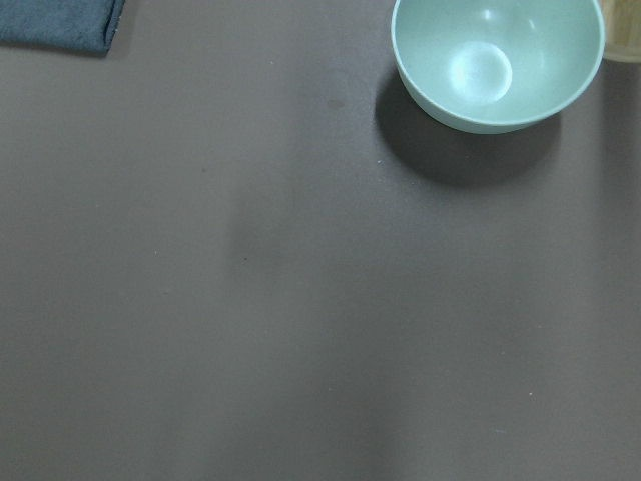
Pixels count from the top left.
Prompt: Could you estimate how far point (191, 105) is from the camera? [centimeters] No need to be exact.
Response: 37 cm

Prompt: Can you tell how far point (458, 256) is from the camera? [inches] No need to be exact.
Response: 13 in

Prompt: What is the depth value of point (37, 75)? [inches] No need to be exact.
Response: 15 in

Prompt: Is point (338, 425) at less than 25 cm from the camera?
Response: nope

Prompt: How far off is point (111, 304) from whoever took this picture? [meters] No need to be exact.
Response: 0.34 m

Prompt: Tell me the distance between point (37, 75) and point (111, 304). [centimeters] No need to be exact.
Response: 21 cm

